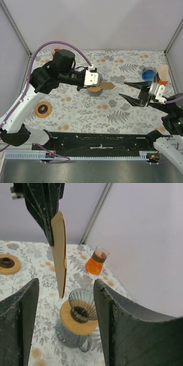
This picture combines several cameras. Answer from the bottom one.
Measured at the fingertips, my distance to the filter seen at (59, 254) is 79 mm.
